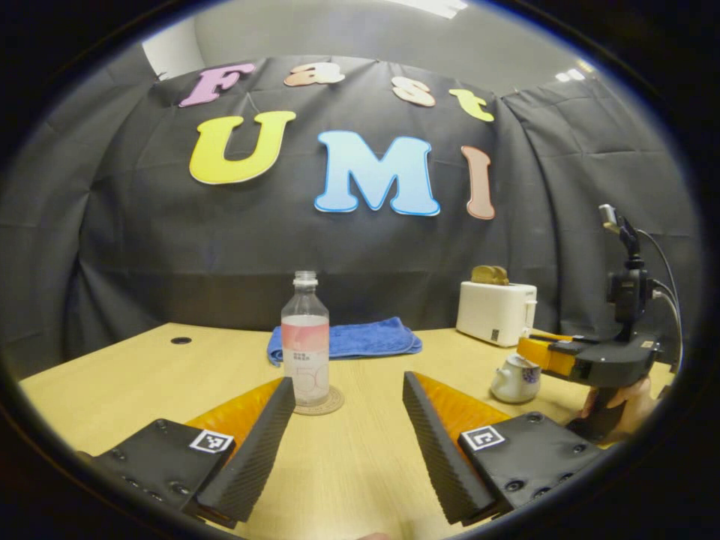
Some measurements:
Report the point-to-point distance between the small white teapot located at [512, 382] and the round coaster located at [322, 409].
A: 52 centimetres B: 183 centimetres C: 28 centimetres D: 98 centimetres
C: 28 centimetres
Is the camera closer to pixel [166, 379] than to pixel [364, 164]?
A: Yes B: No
A: Yes
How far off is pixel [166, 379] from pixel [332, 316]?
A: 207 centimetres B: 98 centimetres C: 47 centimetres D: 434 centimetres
C: 47 centimetres
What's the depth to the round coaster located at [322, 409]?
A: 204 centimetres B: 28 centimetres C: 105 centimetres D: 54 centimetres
B: 28 centimetres
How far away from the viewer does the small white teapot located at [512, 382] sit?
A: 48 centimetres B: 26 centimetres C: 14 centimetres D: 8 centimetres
B: 26 centimetres
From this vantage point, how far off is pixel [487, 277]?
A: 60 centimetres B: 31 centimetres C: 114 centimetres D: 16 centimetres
A: 60 centimetres
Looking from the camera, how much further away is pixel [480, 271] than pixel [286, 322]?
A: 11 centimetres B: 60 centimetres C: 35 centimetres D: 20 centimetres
C: 35 centimetres
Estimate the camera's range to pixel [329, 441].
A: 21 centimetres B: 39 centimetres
A: 21 centimetres
